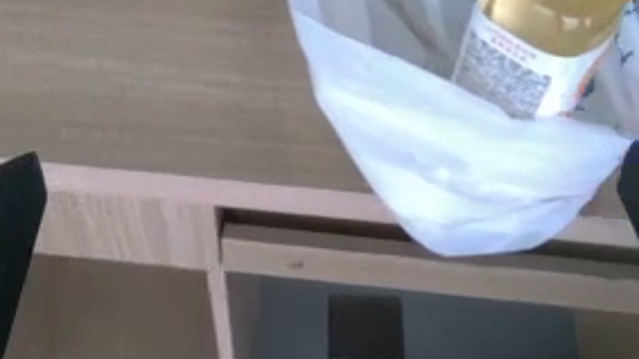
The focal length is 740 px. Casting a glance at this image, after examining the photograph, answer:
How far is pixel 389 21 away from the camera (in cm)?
48.9

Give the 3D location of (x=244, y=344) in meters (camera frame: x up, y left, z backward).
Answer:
(-0.190, 0.088, -0.848)

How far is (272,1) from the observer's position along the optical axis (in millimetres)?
524

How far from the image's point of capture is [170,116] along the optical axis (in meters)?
0.456

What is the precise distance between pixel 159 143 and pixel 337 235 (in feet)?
0.496

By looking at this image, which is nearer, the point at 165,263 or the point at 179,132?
the point at 179,132

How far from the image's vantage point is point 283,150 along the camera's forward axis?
1.471 ft

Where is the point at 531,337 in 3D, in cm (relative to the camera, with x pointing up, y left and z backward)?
(-24.0, -31.4, -114.8)

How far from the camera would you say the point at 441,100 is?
1.186 feet

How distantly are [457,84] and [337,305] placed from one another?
79.1cm

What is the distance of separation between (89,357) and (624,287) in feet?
2.190

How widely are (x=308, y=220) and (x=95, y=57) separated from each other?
0.181 meters

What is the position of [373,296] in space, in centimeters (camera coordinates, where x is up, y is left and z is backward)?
(-18.4, -7.9, -116.3)

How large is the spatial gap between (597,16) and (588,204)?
5.51 inches

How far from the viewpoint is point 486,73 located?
374mm

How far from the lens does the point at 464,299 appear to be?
1177mm

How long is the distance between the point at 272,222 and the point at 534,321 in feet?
2.478

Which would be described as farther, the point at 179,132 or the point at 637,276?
the point at 637,276

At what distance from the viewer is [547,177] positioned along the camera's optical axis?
1.271ft

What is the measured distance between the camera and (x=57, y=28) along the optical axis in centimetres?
49.2
